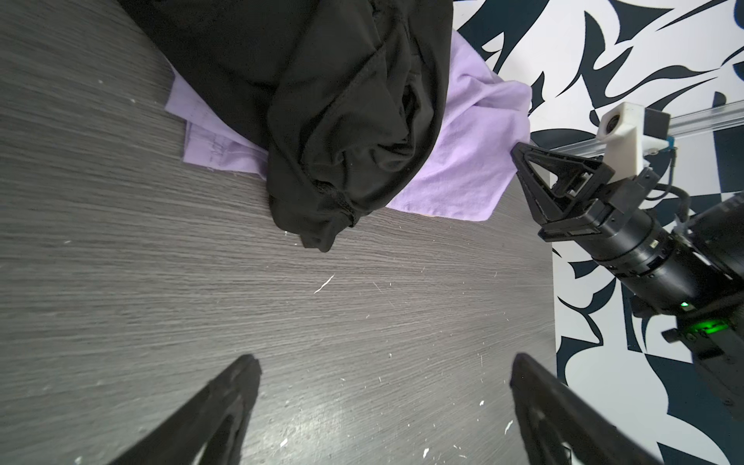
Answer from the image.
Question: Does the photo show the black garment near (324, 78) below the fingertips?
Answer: No

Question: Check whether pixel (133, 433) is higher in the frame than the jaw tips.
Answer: No

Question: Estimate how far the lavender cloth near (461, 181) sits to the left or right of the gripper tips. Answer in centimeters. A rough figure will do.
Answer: 9 cm right

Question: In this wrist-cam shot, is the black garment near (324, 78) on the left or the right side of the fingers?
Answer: Left

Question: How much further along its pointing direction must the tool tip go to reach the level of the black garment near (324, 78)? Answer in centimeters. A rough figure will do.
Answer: Approximately 12 cm

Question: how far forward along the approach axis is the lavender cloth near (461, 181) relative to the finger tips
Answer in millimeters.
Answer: Approximately 210 mm

